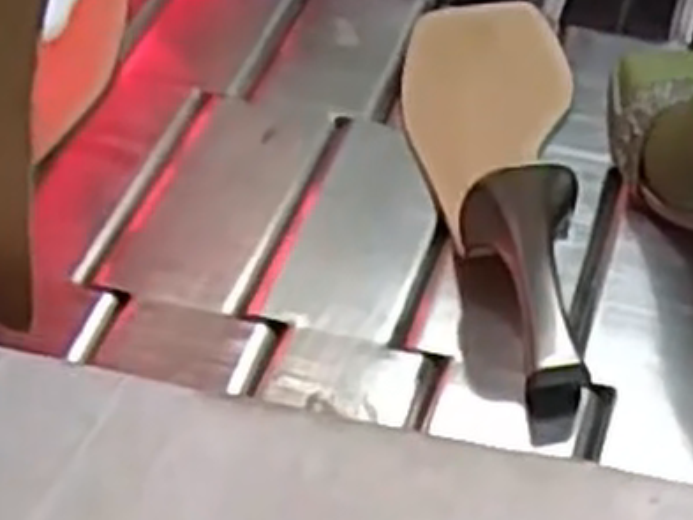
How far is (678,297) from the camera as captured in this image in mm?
576

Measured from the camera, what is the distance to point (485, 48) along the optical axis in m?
0.658

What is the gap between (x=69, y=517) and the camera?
422mm

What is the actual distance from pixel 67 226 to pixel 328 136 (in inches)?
4.67

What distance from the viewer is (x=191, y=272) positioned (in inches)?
22.25

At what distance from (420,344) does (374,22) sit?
20.8cm

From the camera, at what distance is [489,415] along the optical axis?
0.516 m

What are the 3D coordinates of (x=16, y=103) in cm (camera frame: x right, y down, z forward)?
(-9.8, -4.7, 43.8)

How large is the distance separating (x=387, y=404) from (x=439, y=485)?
0.298 ft

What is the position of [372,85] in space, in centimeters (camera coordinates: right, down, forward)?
(1.3, -8.0, 64.5)

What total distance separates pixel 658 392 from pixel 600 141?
11.6 centimetres

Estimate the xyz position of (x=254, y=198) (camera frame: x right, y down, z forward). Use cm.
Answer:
(-3.7, -2.6, 59.4)

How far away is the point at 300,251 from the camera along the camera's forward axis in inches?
22.58

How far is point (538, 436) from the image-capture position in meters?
0.509

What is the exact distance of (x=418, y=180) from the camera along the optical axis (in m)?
0.595

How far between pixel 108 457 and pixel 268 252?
157 millimetres

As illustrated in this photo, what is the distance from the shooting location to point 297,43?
0.673 m
